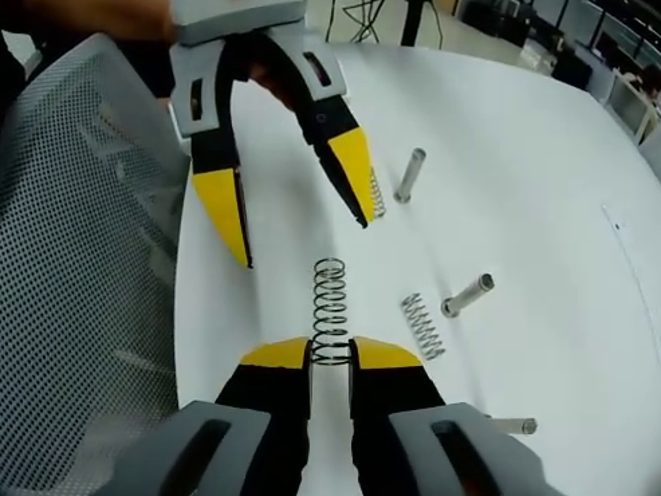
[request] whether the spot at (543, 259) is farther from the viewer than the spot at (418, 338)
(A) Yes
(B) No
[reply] (A) Yes
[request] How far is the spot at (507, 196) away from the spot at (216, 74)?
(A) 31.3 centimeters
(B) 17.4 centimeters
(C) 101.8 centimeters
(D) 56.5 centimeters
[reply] (A) 31.3 centimeters
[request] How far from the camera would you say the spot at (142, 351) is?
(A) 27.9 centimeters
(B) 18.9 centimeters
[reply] (B) 18.9 centimeters
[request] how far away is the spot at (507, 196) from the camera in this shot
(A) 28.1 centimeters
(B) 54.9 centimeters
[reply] (A) 28.1 centimeters
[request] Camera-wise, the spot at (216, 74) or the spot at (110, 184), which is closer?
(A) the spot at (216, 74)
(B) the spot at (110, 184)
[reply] (A) the spot at (216, 74)
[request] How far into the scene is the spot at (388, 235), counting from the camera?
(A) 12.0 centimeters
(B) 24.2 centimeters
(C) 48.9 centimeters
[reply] (B) 24.2 centimeters
